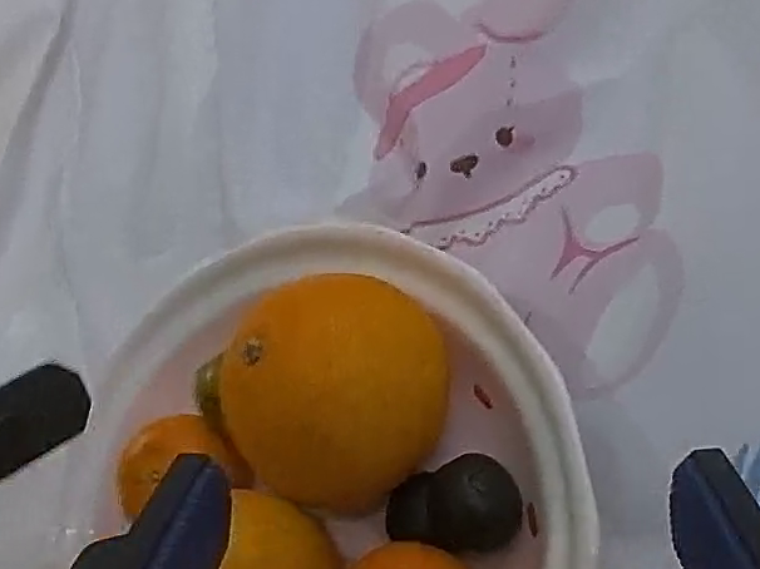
Please work out how wide the dark round fruit at <477, 503> is. Tell me briefly. Maybe 2.4 cm.
depth of the dark round fruit at <477, 503>
Tell me briefly. Depth: 18.5 cm.
